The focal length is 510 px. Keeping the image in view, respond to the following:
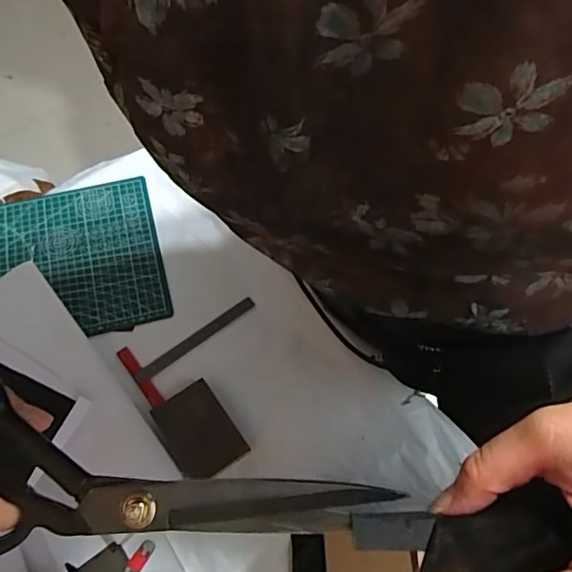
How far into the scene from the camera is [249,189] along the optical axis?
10.72 inches

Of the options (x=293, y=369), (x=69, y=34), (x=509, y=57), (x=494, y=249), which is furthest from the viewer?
(x=69, y=34)

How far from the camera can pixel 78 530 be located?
225 mm

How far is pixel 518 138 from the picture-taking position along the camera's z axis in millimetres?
182

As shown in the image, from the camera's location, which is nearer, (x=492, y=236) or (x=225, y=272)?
(x=492, y=236)

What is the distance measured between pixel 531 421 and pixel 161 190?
59.4 centimetres

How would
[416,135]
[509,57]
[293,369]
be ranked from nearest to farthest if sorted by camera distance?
[509,57], [416,135], [293,369]

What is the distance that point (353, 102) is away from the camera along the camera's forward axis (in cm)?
20.4

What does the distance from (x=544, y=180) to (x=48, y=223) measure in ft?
2.074

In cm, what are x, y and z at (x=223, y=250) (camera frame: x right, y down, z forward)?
(-8.2, -4.6, 66.2)

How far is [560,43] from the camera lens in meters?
0.156

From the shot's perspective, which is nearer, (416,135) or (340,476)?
(416,135)

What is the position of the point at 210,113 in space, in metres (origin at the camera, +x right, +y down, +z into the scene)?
(-0.037, -0.084, 0.247)

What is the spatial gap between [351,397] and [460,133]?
17.50 inches

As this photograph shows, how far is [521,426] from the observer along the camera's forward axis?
20.4cm

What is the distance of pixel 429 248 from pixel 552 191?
6.6cm

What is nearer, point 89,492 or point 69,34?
point 89,492

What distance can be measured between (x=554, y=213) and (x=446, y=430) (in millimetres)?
429

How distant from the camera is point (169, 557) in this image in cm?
51.5

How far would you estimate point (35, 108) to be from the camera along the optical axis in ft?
5.520

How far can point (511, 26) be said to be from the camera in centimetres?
15.4

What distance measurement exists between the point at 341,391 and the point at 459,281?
0.288 meters

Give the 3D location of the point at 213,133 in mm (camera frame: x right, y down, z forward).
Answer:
(-36, -77, 255)
